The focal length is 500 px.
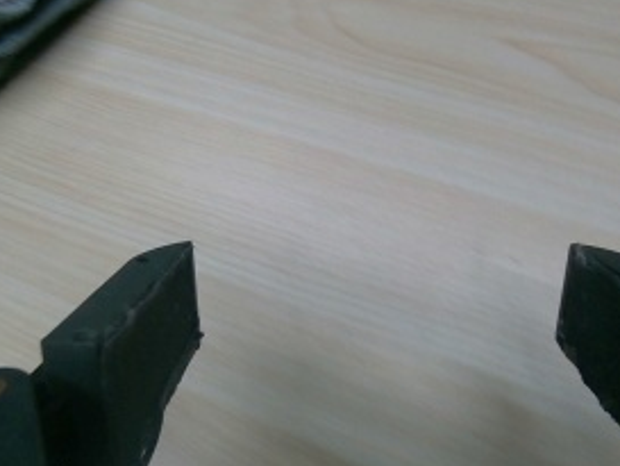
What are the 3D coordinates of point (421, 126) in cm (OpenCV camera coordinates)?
(3.6, -3.4, 15.8)

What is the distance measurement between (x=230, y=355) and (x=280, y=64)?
0.107 meters

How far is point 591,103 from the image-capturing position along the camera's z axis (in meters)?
0.156

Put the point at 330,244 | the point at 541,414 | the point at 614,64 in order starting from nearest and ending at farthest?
the point at 541,414
the point at 330,244
the point at 614,64

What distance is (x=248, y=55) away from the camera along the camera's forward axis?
0.602 feet

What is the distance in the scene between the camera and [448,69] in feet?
0.557

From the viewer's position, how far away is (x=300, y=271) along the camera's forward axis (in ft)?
0.444

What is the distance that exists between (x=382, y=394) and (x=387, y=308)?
2.2cm

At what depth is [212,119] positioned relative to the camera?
0.168 m

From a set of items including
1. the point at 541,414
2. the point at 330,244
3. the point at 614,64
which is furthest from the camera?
the point at 614,64

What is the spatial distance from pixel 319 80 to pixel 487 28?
6.6 centimetres

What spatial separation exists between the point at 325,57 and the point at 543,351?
122 millimetres

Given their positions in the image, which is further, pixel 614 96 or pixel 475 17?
pixel 475 17

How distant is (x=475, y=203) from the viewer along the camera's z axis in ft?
0.463

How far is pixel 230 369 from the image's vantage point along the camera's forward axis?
12.3 centimetres

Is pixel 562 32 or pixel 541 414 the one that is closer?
pixel 541 414

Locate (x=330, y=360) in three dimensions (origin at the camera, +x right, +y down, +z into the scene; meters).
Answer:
(0.005, 0.031, 0.122)

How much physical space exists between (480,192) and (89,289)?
114mm

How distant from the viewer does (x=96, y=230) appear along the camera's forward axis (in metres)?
0.149

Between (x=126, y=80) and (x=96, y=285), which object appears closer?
(x=96, y=285)

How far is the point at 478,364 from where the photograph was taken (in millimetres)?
117

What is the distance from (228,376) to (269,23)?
0.445 ft

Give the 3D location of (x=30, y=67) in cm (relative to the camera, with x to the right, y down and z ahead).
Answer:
(-10.5, -6.3, 19.2)
